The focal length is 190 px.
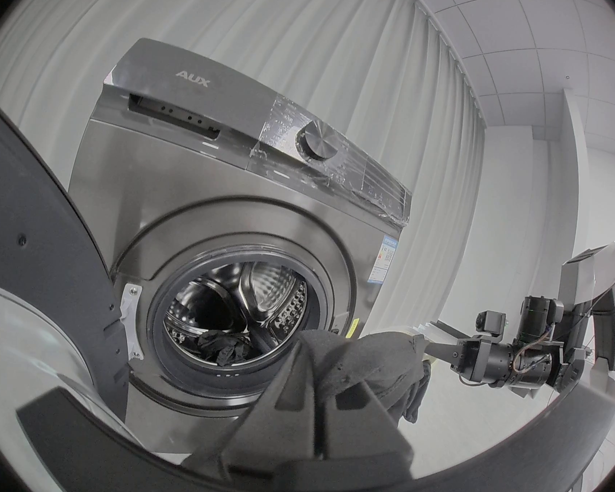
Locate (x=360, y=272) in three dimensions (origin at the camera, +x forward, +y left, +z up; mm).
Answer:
(382, -110, -55)

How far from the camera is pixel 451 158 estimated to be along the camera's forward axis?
4.200 ft

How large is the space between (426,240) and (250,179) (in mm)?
1466

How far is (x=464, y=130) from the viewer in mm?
1382

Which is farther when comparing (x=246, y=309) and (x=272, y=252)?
(x=246, y=309)

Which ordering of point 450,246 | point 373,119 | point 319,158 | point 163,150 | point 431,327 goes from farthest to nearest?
point 431,327 > point 450,246 > point 373,119 > point 319,158 > point 163,150

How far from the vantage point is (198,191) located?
20.2 centimetres

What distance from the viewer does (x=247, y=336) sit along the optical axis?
61.2cm

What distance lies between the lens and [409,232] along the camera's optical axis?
3.782 ft

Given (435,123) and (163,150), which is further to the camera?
(435,123)

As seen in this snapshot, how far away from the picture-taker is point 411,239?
3.892 feet

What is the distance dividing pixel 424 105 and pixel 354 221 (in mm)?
1321

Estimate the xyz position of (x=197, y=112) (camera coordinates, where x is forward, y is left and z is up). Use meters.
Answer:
(0.164, 0.124, 0.149)

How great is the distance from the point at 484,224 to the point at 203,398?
116.72 inches

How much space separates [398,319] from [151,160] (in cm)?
171.6

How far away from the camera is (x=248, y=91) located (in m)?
0.191

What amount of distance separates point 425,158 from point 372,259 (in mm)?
1132

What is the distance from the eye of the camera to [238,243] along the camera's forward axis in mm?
255

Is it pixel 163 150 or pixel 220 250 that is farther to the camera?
pixel 220 250

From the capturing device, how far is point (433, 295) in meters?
1.741

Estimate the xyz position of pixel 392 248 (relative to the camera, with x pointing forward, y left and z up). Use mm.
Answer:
(421, -200, -6)

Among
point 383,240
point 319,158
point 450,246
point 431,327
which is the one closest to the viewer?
point 319,158

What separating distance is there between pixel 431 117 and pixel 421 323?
1993 mm
